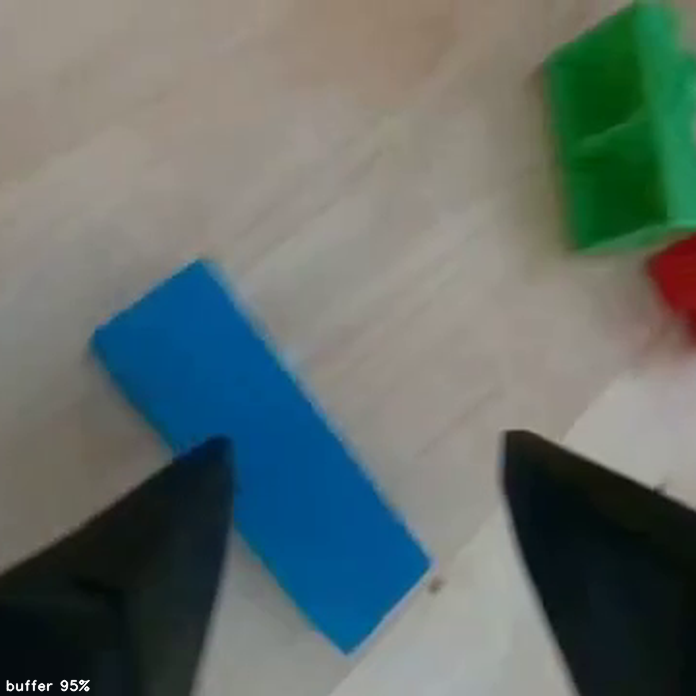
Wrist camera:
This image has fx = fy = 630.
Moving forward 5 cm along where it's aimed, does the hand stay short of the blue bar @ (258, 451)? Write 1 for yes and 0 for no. 0
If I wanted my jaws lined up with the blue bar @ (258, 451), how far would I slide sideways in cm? The left/right gap between the gripper fingers and the blue bar @ (258, 451) measures 1.9 cm left.
